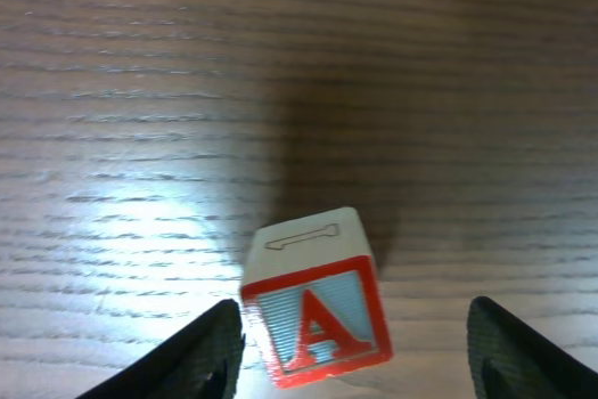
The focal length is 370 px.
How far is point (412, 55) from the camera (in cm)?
9.6
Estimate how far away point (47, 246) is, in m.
0.10
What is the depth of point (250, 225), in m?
0.10
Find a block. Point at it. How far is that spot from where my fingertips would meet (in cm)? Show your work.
Where the fingertips would meet: pixel (348, 327), depth ≈ 9.5 cm
Block: pixel (319, 331), depth ≈ 8.2 cm
Forward = object depth - fingertip depth = 8.2 - 9.5 = -1.3 cm
Right of the fingertips ≈ -0.6 cm
Down from the fingertips ≈ -0.4 cm
Straight-line distance = √(forward² + right² + down²) = √((-1.3)² + (-0.6)² + (-0.4)²) = 1.5 cm
